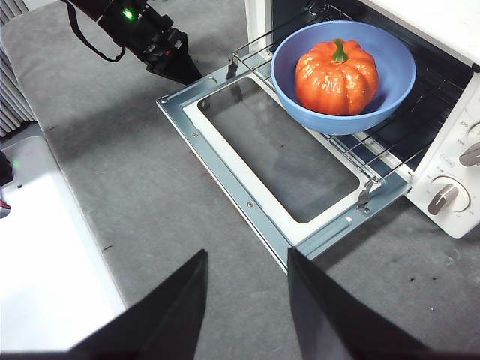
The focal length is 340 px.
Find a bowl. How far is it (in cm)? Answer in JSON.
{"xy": [390, 61], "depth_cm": 34.9}
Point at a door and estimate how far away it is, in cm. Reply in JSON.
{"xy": [262, 166], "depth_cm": 43.9}
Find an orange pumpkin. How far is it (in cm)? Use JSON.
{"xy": [337, 77], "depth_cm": 31.6}
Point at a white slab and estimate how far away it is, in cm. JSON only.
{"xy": [52, 248], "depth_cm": 39.6}
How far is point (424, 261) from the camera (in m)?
0.358
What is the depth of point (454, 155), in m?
0.282
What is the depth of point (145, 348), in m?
0.067
